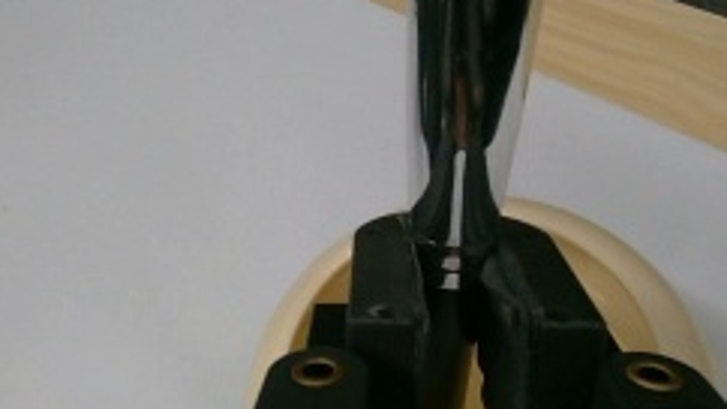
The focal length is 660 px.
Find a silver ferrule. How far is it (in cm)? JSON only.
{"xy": [473, 10], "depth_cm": 7.1}
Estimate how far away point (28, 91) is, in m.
0.381
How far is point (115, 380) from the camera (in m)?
0.262
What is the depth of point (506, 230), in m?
0.098
